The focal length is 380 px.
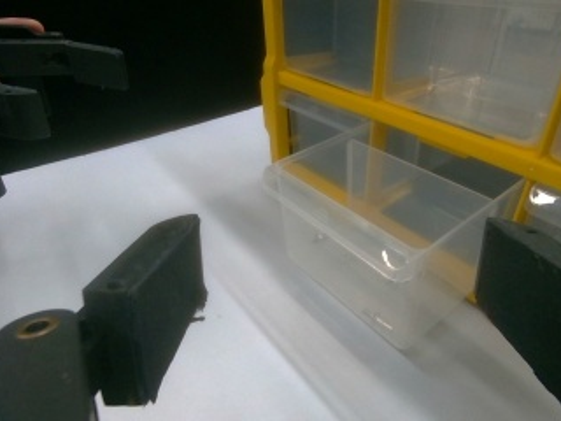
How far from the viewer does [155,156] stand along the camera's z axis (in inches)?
19.76

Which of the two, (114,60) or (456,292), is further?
(114,60)

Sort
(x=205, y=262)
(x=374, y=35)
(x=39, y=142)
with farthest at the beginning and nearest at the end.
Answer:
(x=39, y=142)
(x=205, y=262)
(x=374, y=35)

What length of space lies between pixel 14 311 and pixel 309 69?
0.304m

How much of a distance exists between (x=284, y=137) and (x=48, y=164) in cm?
31.3

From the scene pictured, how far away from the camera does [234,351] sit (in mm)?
253

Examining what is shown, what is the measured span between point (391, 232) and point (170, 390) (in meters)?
0.180

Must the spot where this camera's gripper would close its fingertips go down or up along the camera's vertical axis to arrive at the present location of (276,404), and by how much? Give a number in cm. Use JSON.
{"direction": "down", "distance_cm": 10.6}

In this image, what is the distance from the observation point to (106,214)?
0.399 m

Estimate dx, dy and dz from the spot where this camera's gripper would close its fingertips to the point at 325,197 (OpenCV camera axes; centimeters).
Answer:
(0.9, -1.4, 9.6)

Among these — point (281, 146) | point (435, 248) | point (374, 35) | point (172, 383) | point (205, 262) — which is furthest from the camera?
point (281, 146)

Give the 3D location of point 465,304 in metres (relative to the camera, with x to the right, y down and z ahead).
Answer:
(0.136, 0.069, 0.270)

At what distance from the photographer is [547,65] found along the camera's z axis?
0.184m

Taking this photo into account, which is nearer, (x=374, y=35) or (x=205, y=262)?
(x=374, y=35)

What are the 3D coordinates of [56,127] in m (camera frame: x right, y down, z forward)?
(-0.284, -0.106, 0.503)

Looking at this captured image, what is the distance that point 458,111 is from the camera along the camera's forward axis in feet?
0.760

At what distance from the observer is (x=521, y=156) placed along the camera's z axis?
0.660ft

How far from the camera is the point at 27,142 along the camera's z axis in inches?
19.39

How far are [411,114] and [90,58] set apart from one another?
0.712 ft

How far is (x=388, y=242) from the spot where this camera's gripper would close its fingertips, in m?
0.075

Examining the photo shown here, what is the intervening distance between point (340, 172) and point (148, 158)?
30.2cm

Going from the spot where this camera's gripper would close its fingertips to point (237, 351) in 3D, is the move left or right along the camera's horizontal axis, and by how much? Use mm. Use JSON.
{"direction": "left", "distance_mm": 44}

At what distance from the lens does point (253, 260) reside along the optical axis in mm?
326

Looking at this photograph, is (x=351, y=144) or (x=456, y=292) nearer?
(x=456, y=292)

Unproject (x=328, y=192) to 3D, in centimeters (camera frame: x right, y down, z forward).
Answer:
(3.7, -1.4, 28.7)

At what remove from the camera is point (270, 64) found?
0.363m

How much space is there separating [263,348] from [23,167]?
426 millimetres
